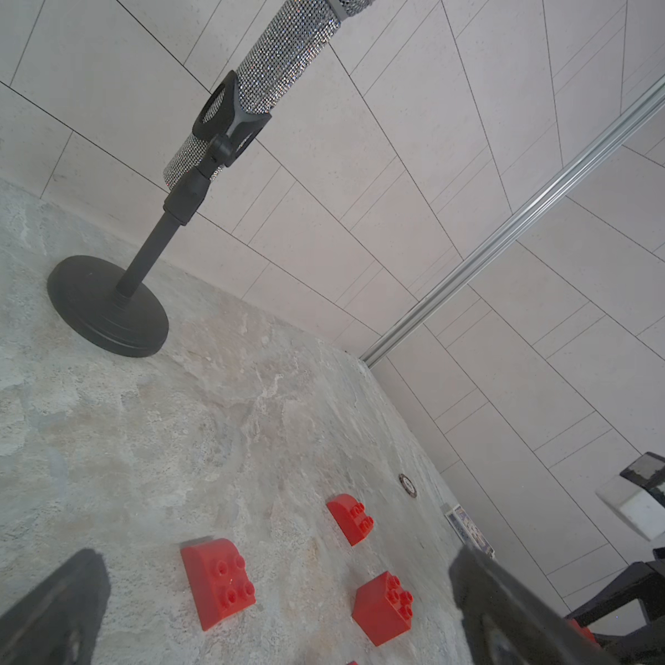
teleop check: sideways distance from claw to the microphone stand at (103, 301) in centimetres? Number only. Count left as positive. 15.5
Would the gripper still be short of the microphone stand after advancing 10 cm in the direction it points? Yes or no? Yes.
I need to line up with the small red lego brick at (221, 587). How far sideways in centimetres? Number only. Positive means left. 3.7
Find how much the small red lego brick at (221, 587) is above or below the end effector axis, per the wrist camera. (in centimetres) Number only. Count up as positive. -13.4
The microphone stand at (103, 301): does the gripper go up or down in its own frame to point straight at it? down
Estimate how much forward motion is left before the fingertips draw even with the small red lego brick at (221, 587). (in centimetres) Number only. 7.6
